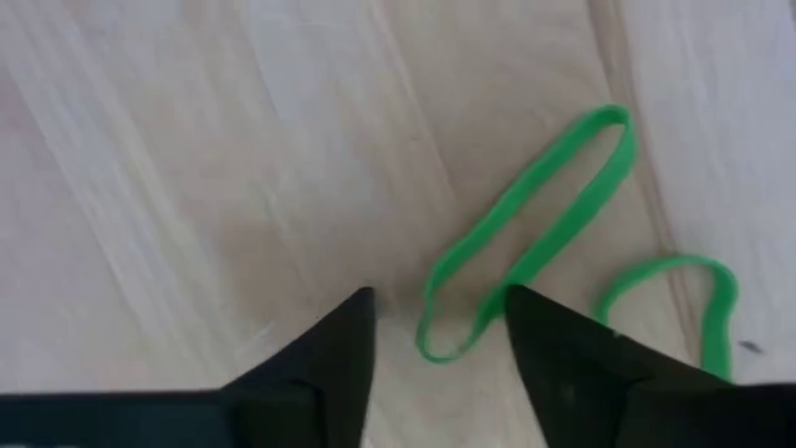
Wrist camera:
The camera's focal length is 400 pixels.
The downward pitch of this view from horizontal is 82 deg.
